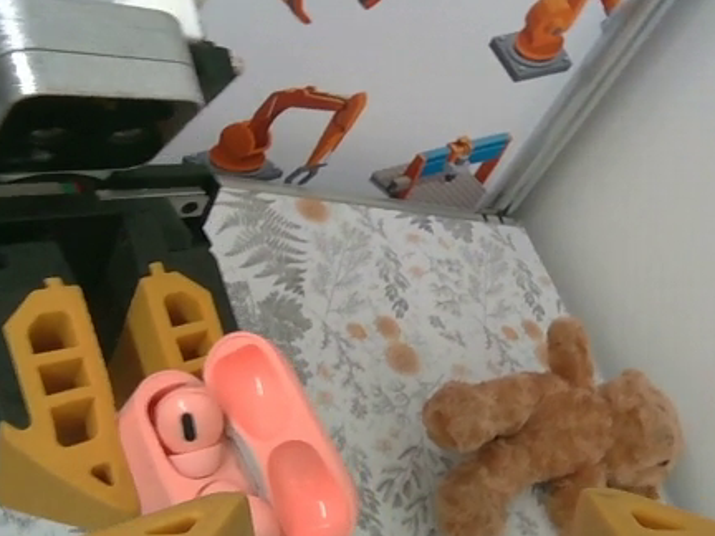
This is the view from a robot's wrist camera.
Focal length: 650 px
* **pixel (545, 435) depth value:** 582 mm.
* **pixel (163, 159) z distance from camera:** 797 mm.
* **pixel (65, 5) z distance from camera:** 139 mm.
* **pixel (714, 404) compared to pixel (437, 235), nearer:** Pixel (714, 404).
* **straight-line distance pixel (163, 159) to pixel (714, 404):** 689 mm.
